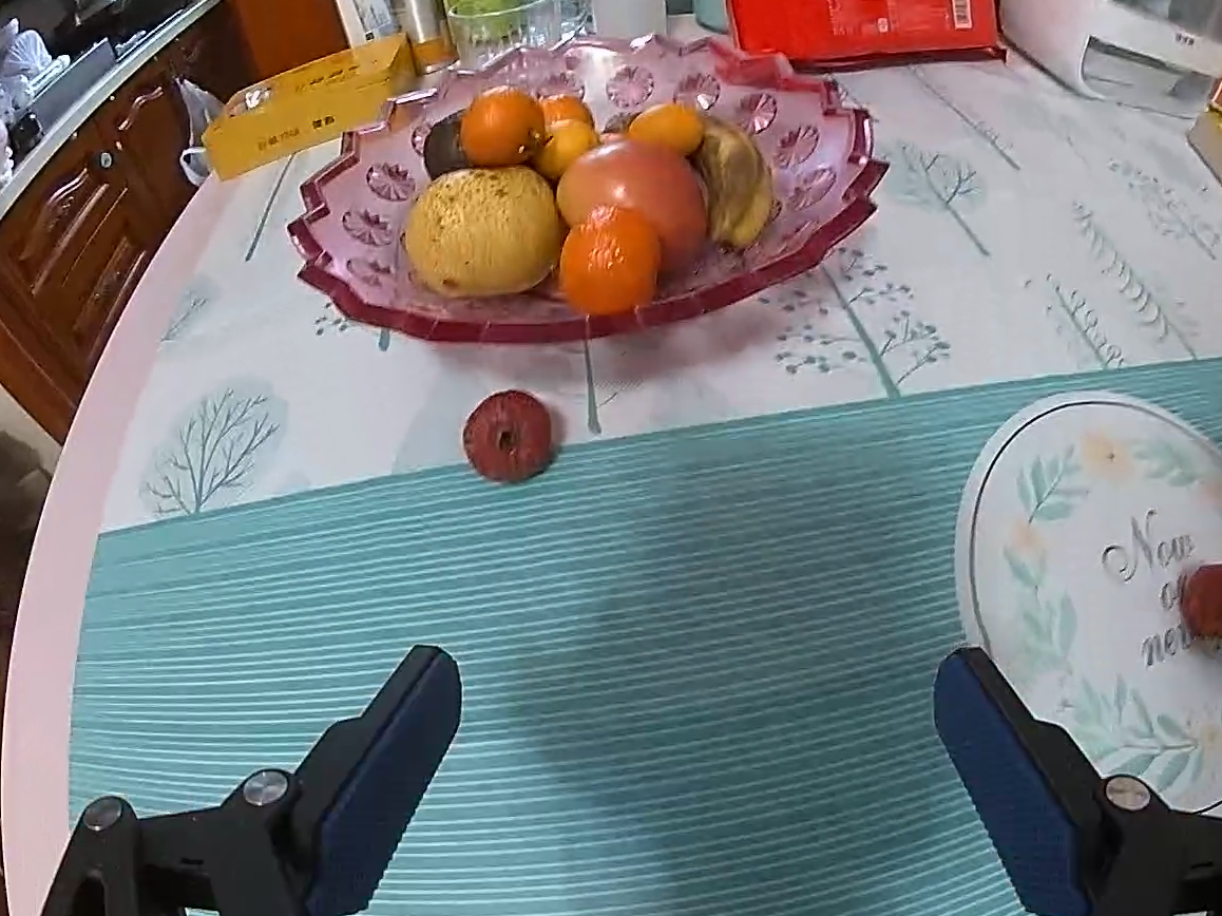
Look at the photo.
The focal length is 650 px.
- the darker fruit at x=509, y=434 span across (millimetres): 34
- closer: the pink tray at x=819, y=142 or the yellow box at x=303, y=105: pink tray
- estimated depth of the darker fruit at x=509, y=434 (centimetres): 23.1
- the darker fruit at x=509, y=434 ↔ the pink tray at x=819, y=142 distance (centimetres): 20.9
